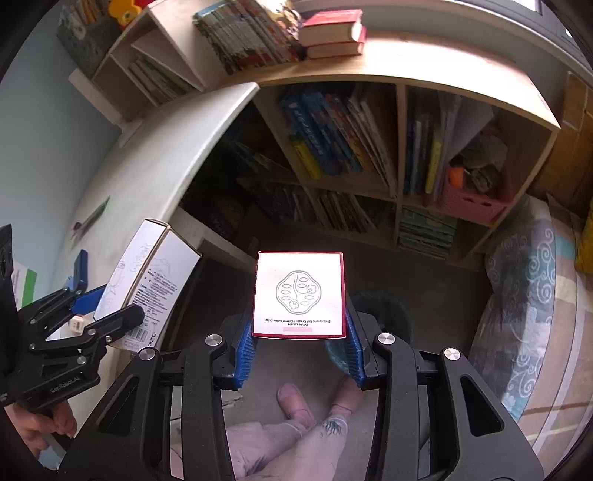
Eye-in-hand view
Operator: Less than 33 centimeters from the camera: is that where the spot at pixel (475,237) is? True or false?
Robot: false
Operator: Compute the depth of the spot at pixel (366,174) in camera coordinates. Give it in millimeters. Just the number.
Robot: 614
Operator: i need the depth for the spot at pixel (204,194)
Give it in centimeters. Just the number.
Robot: 78.8
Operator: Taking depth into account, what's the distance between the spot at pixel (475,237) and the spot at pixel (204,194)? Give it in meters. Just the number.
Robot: 0.966
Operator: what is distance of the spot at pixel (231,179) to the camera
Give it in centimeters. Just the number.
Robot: 82.3
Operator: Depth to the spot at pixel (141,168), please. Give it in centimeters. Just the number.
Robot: 34.6
